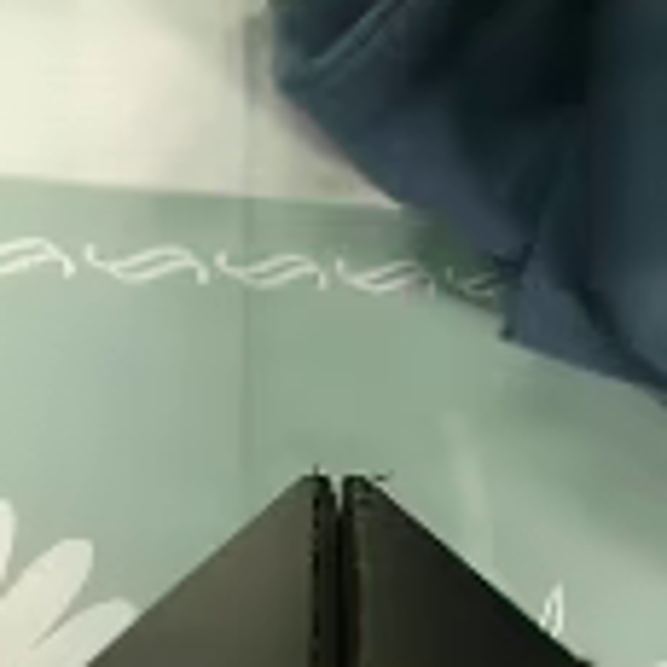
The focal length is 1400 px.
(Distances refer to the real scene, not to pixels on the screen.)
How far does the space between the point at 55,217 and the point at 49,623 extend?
3.61 inches

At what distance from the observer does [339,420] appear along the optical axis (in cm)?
35.7

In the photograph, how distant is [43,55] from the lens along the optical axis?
12.62 inches

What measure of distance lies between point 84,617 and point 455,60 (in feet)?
0.573

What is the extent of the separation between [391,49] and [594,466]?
0.435ft

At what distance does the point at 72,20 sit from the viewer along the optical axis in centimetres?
32.5

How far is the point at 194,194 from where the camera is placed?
0.338m

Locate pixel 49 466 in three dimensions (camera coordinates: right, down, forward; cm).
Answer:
(-6.4, 3.0, 31.5)

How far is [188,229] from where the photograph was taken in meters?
0.337

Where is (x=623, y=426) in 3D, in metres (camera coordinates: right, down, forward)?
(0.085, 0.027, 0.407)

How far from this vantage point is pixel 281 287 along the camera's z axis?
35.0 cm

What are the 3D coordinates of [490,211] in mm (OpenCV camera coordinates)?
(43, -33, 379)

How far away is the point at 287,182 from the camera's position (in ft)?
1.156

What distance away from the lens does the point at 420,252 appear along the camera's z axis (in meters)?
0.372

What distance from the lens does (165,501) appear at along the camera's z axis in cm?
33.0

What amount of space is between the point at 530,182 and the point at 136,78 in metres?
0.116

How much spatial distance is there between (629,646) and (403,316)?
12.2 cm

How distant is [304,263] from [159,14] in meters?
0.071
